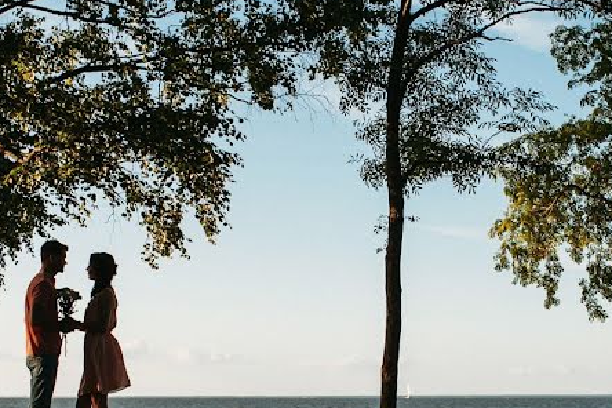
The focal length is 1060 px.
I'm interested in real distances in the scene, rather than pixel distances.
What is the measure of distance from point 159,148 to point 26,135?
1834 millimetres

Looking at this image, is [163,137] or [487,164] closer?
[163,137]

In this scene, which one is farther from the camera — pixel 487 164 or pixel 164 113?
pixel 487 164

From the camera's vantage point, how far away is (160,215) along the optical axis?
1707cm

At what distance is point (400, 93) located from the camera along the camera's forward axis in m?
17.4

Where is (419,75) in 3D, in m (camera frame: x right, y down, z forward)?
(1.93, -2.18, 18.10)

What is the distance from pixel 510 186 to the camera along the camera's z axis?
22196mm

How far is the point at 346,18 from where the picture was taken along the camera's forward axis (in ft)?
49.1

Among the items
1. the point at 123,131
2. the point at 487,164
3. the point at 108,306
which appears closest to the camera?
the point at 108,306

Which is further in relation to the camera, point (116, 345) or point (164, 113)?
point (164, 113)

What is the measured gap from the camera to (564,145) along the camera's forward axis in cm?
2232

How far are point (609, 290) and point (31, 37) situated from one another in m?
13.3

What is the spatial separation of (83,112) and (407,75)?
5.90m

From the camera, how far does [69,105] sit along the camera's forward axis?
14233mm

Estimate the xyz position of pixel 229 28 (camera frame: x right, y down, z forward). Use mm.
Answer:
(-1083, -2483, 15108)

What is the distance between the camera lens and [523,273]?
23.4 m

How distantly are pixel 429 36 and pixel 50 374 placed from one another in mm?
9243

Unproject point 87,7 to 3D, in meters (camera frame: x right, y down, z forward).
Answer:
(-3.22, -2.89, 15.71)

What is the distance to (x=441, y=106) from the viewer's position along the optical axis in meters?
18.1

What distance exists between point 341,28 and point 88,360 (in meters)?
6.43

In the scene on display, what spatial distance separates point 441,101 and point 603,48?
522cm

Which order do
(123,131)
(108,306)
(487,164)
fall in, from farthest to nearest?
(487,164) > (123,131) > (108,306)

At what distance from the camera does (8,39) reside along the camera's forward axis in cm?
1334
